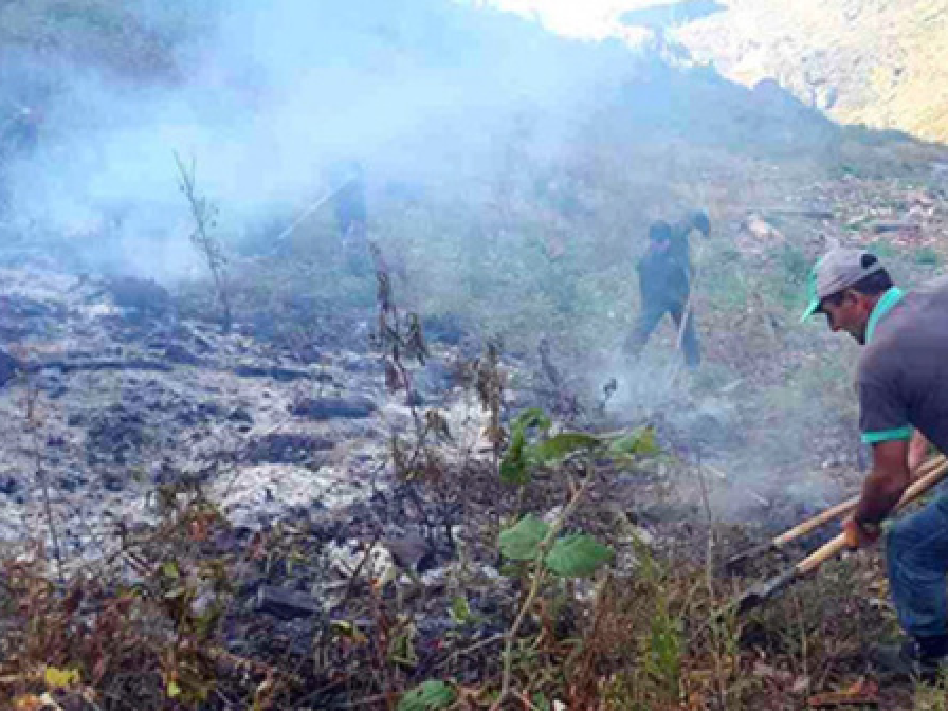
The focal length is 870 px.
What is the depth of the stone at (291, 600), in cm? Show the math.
Edge pixels: (253, 598), (322, 610)
True size ≈ 23.6 cm
Size in the image = √((322 - 253)² + (610 - 598)²) = 70 px
Depth = focal length · true size / size in the image = 870 · 23.6 / 70 = 293.3 cm
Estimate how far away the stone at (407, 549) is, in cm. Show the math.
Edge pixels: (386, 548), (431, 548)
True size ≈ 18.1 cm
Size in the image = 431 - 386 = 45 px
Depth = focal length · true size / size in the image = 870 · 18.1 / 45 = 349.9 cm
